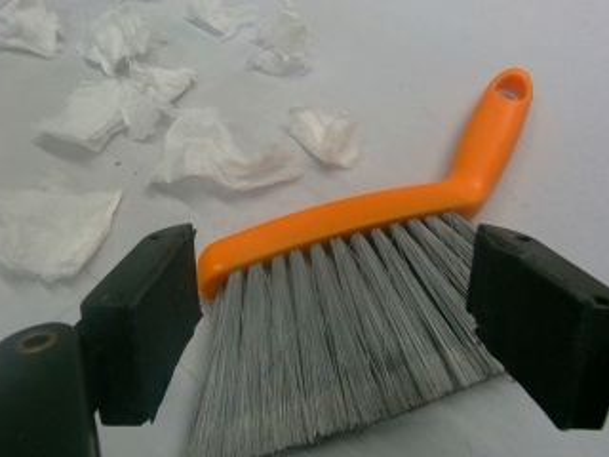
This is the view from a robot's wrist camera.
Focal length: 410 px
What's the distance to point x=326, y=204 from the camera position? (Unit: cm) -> 16.1 cm
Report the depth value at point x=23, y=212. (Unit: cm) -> 16.5 cm
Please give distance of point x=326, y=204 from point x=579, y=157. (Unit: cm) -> 14.0 cm
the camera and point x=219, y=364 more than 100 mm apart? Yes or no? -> yes
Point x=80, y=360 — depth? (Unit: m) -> 0.061 m
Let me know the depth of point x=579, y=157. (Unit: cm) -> 20.8 cm
